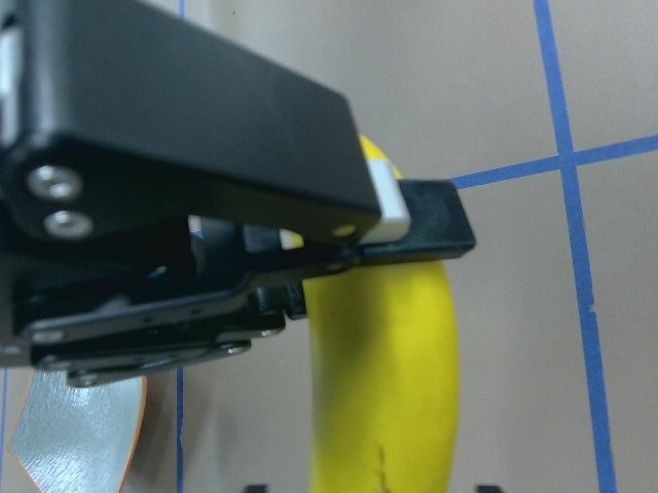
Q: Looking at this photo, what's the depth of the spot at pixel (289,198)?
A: ~9.5 centimetres
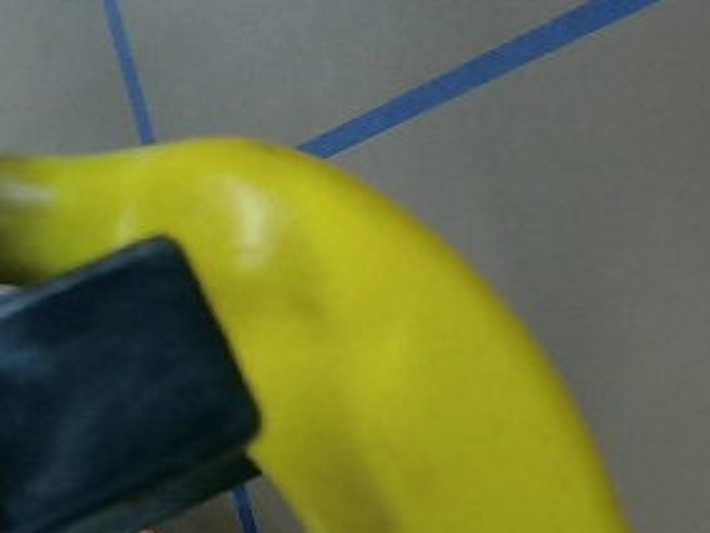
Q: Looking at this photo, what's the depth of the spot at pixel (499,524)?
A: ~11.0 centimetres
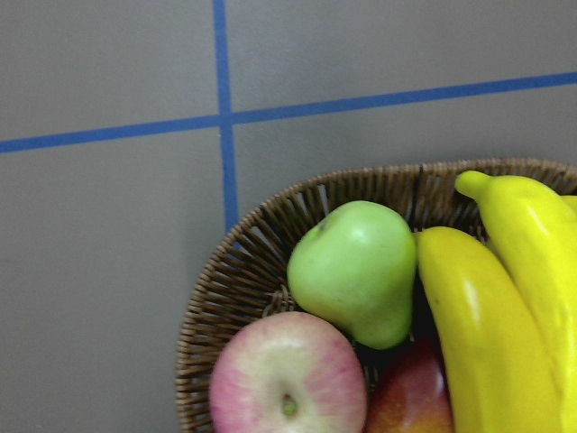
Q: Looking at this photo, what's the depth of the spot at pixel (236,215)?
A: ~30.2 centimetres
